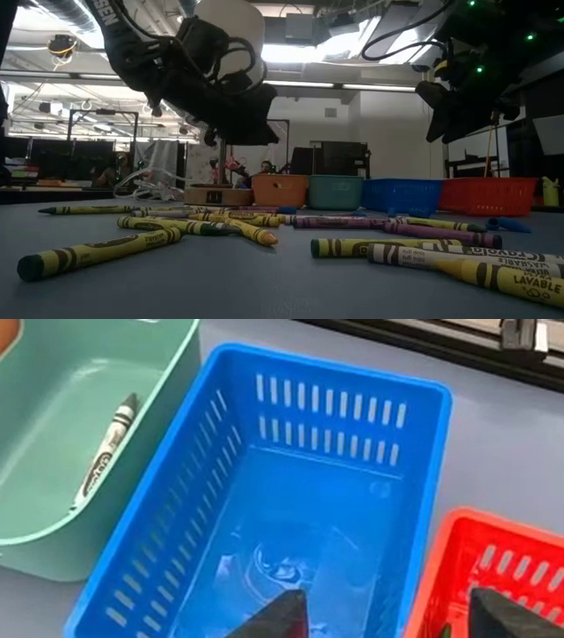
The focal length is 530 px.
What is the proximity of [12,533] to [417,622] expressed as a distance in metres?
0.204

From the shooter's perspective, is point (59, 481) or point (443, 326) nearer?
point (59, 481)

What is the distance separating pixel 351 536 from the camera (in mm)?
254

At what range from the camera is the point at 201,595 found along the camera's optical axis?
0.244m

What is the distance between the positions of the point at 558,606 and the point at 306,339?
220 mm

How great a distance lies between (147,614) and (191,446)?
7.4 cm

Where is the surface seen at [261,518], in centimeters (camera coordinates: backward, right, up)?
(-26.4, -1.0, -2.0)

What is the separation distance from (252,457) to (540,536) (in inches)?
6.03

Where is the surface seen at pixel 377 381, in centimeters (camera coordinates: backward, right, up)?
(-23.9, 4.4, 4.3)

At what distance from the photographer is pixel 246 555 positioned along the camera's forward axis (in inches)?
10.00

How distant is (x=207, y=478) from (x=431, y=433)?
10.5cm

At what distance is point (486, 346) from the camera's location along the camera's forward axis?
1.003 feet

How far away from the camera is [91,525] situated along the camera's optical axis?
0.216m

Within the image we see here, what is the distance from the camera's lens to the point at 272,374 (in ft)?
0.838

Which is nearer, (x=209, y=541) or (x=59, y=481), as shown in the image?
(x=209, y=541)

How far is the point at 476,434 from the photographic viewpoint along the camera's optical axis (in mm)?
286

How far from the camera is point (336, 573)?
0.243 m

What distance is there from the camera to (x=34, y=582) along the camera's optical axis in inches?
10.19

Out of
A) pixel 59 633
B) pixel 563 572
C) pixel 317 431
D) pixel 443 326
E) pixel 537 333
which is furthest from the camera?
pixel 443 326

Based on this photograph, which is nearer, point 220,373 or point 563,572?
point 563,572

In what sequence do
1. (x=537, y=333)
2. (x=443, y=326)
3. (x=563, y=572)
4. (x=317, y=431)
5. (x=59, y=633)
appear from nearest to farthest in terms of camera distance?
1. (x=563, y=572)
2. (x=59, y=633)
3. (x=317, y=431)
4. (x=537, y=333)
5. (x=443, y=326)

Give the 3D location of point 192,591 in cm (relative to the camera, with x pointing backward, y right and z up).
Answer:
(-24.5, -4.0, -5.3)
